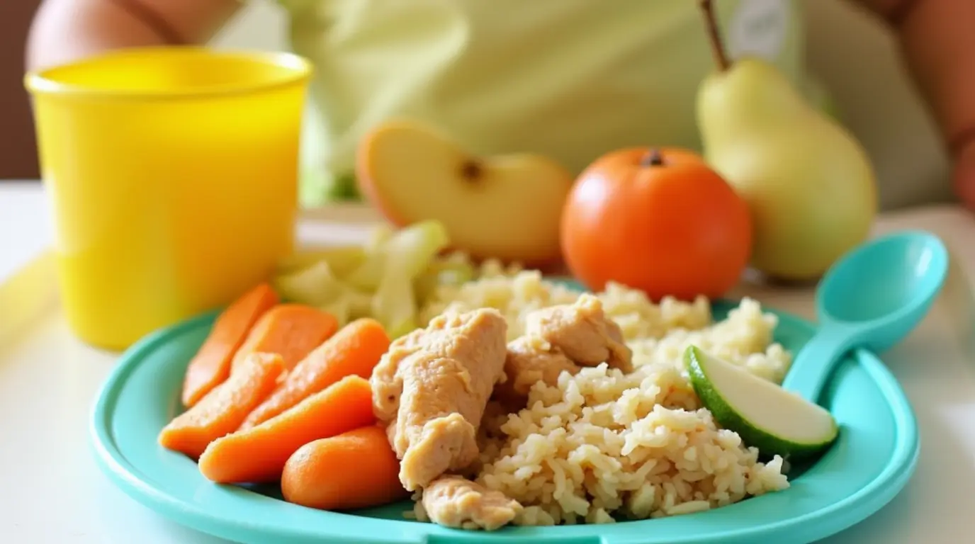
Query: Along the viewing direction, how far away is the apple slice near [465, 192]?
Options: 10 inches | 89 inches | 43 inches | 21 inches
Result: 21 inches
Query: What's the 3D distance the apple slice near [465, 192] to the teal spoon near [870, 302]?
Options: 5 inches | 3 inches
Result: 5 inches
Query: Which of these is closer to the viewer: the yellow cup near [168, 181] or the baby carrot near [288, 434]?
Options: the yellow cup | the baby carrot
Result: the baby carrot
